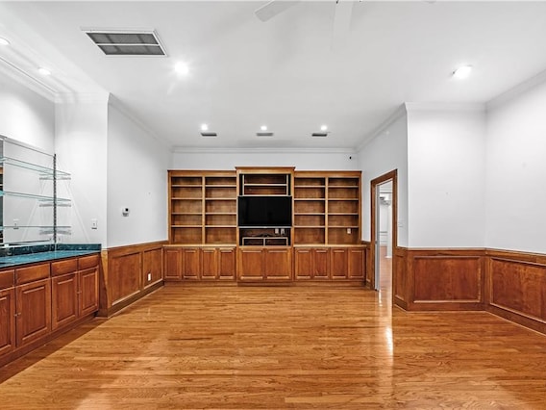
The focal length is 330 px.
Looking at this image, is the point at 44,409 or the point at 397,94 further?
the point at 397,94

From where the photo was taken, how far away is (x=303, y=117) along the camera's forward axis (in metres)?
5.37

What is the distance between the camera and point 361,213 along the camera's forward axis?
7212 mm

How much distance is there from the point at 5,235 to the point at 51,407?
2.22 metres

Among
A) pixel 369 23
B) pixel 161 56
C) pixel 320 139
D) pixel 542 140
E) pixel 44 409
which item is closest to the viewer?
pixel 44 409

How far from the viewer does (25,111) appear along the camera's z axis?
13.0 ft

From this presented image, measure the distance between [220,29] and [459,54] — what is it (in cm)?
242

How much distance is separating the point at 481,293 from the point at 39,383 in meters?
5.38

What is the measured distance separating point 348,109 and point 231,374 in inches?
155

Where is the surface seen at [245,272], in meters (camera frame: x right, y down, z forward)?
(-0.58, 1.43, 6.90)

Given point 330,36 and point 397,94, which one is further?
point 397,94

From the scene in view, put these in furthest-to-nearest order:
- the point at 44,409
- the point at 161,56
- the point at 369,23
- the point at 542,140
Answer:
the point at 542,140 → the point at 161,56 → the point at 369,23 → the point at 44,409

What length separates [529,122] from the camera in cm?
410

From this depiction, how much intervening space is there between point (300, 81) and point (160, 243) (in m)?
4.43

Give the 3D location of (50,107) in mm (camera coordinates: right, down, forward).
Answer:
(-3037, -1332, 4399)

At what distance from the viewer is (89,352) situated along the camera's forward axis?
127 inches

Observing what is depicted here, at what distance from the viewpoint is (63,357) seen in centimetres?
312

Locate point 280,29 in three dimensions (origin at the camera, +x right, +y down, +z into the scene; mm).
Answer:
(62, -1547, 2880)

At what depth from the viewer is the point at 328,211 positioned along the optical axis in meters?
7.48

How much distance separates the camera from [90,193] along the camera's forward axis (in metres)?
4.44

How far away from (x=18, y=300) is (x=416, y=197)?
4.94 m

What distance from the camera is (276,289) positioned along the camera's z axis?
653 cm
